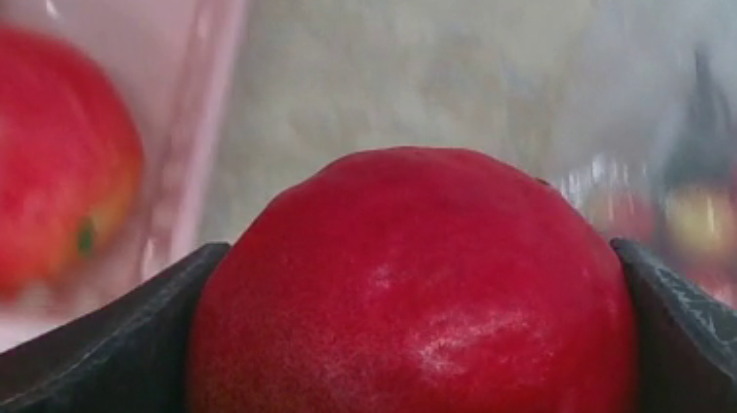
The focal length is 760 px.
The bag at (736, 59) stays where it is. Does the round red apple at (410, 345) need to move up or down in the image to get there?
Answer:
Up.
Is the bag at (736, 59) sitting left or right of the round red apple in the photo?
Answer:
Right.
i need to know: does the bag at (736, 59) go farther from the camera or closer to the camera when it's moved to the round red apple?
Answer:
Closer.
